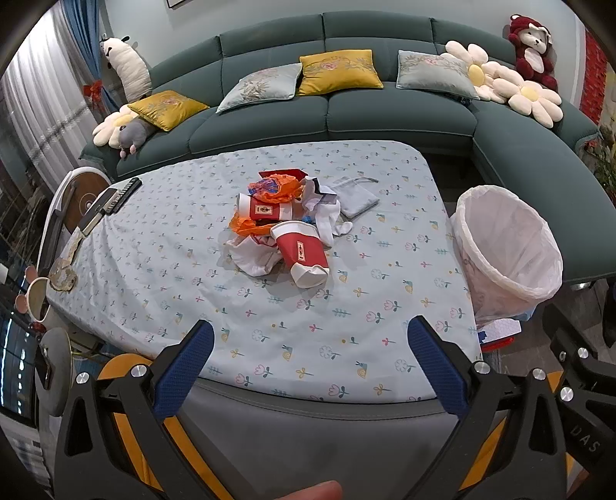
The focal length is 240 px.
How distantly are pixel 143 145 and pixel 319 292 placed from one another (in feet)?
4.84

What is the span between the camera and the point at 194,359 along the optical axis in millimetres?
87

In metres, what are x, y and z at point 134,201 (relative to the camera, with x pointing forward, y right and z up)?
(0.610, -0.571, 0.157)

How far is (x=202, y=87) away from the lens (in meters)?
1.25

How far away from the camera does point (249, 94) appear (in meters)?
0.98

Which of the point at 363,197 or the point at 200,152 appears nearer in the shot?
the point at 363,197

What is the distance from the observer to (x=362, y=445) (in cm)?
19.6

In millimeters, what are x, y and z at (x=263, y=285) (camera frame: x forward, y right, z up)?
(356, -70, -55)

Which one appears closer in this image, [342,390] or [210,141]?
[342,390]

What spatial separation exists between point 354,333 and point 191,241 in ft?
1.17

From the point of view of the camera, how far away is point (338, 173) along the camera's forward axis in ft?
1.64

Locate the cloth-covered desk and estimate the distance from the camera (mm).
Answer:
(308, 330), 302 mm

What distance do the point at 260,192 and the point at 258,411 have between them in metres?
0.34

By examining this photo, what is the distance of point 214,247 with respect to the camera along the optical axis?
421 mm

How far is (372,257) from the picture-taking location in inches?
14.04

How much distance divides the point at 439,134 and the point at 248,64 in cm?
123.7

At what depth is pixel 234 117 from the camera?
99.4cm

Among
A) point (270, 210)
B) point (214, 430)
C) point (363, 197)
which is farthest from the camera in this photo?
point (363, 197)
